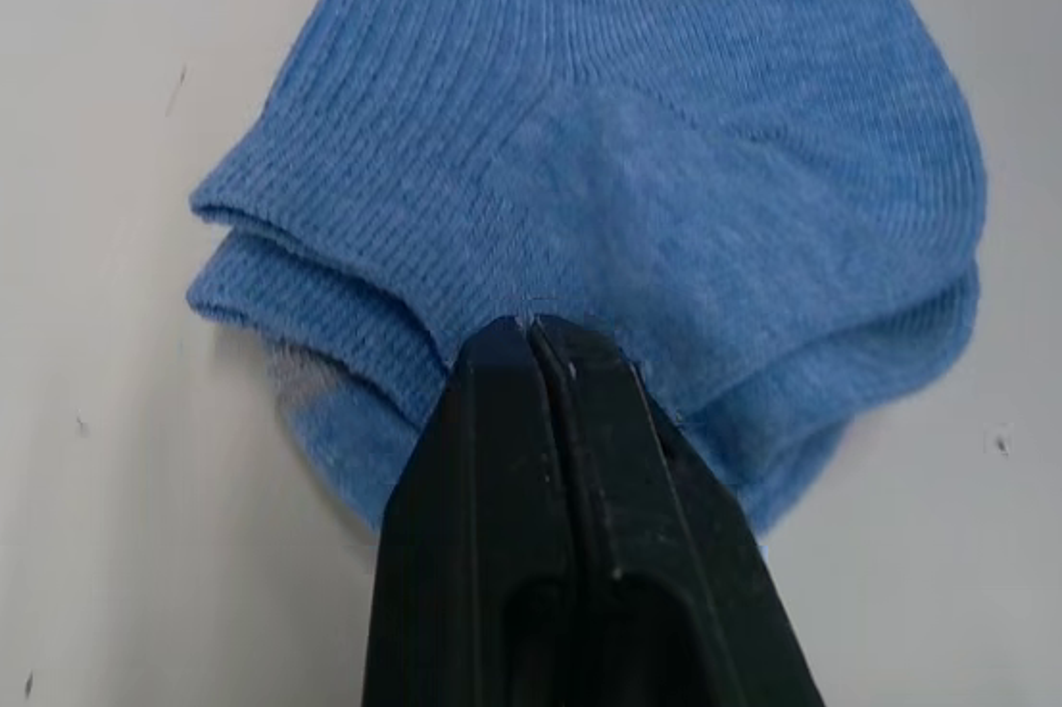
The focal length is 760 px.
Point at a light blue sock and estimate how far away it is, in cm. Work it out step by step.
Pixel: (673, 125)
Endpoints: (195, 206), (983, 214)
Size in pixels = sqrt((983 - 195)^2 + (214 - 206)^2) = 788 px
Physical size ≈ 10.3 cm
Depth = focal length * physical size / size in pixels = 760 * 10.3 / 788 = 9.9 cm
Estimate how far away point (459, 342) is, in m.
0.10
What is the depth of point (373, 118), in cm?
11.0
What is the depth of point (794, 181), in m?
0.10
